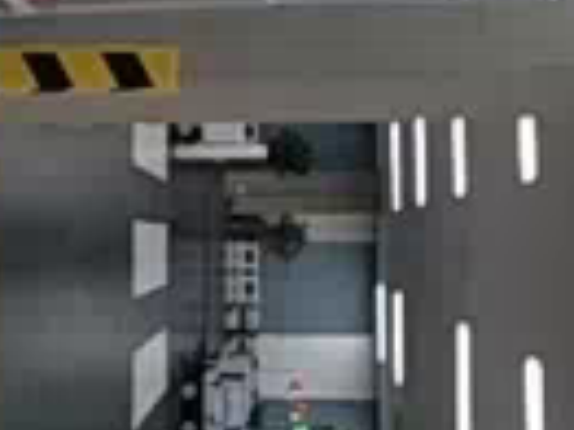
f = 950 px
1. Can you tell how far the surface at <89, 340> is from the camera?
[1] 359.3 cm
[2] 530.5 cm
2
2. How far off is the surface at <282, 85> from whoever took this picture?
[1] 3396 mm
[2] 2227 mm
2
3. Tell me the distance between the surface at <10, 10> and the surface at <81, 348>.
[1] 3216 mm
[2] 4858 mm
1
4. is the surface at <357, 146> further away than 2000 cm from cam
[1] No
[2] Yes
1
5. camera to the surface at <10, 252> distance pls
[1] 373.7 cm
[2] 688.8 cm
1
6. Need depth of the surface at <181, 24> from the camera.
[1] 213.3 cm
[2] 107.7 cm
1
